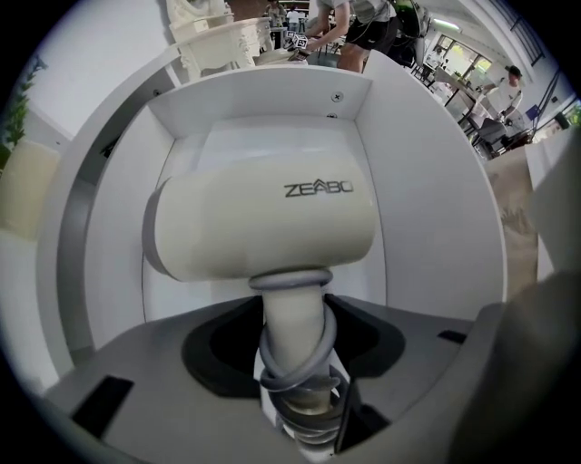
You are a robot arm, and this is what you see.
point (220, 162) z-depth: 131 mm.
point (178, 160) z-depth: 146 mm.
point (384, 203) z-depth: 122 mm.
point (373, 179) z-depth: 137 mm.
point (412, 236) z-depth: 87 mm.
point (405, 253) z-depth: 95 mm.
